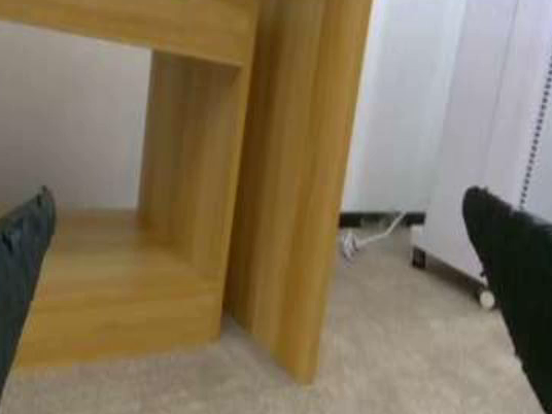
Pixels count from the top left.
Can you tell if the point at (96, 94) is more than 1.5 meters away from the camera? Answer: No
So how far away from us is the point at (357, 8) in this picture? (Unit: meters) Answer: 0.758
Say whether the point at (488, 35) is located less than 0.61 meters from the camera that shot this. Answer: No
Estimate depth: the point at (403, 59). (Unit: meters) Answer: 1.784
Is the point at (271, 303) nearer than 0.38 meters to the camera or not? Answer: No
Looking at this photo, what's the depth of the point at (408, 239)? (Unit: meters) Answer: 1.843
